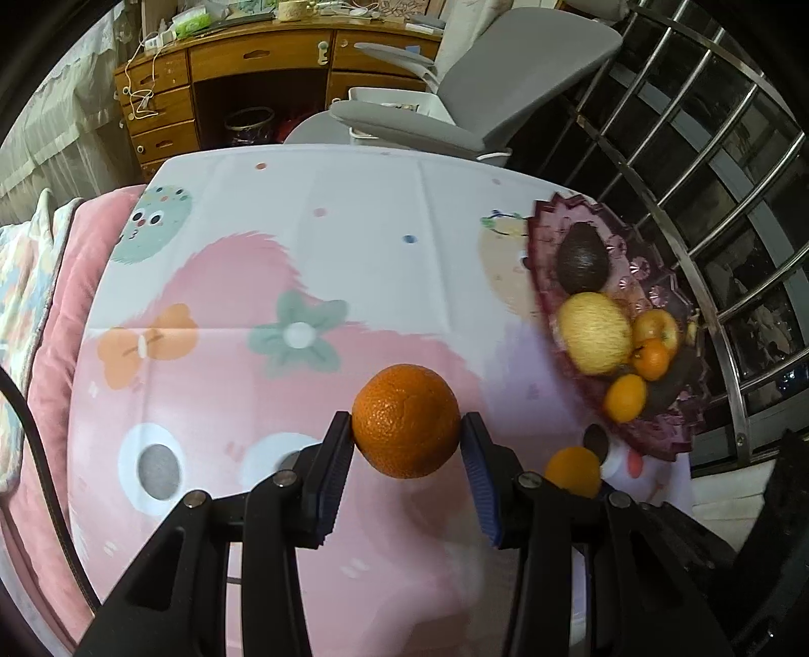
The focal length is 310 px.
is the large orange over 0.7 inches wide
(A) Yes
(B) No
(A) Yes

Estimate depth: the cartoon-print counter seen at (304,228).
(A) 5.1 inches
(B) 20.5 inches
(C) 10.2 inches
(C) 10.2 inches

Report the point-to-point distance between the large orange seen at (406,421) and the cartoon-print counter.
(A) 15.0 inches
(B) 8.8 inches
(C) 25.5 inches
(B) 8.8 inches

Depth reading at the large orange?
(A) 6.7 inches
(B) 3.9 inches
(B) 3.9 inches

